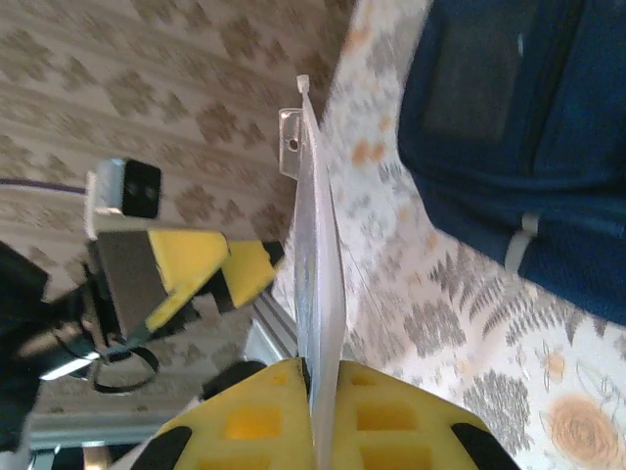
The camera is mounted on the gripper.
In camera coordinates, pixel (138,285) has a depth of 19.8 cm.
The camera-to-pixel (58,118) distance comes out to 54.3 cm.
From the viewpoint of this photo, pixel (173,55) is 58.5 cm away.
